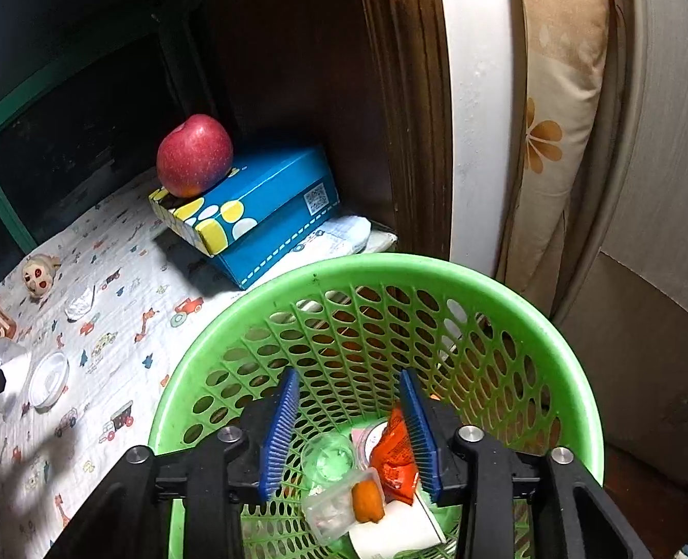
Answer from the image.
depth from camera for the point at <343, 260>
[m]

approximately 0.235 m

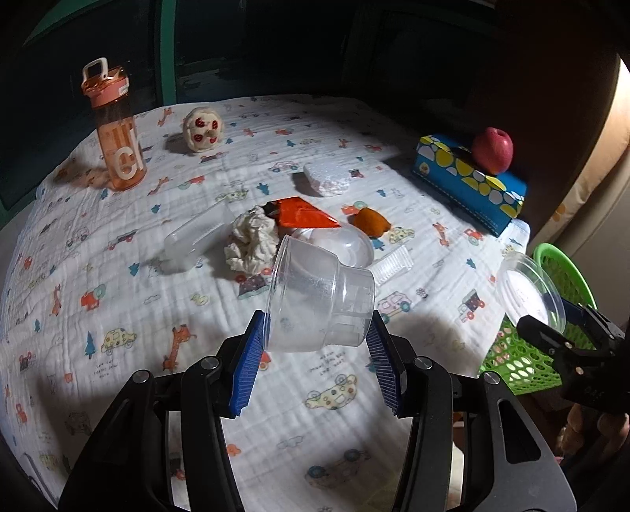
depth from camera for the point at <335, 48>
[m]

approximately 0.586 m

